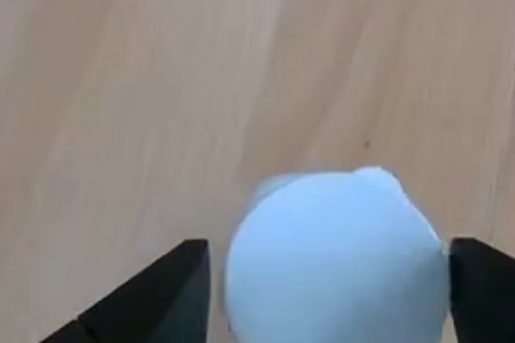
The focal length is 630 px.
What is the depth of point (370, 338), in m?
0.102
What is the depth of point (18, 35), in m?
0.211
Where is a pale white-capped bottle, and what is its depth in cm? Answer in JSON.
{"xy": [334, 292], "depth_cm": 10.3}
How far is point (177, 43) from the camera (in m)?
0.210
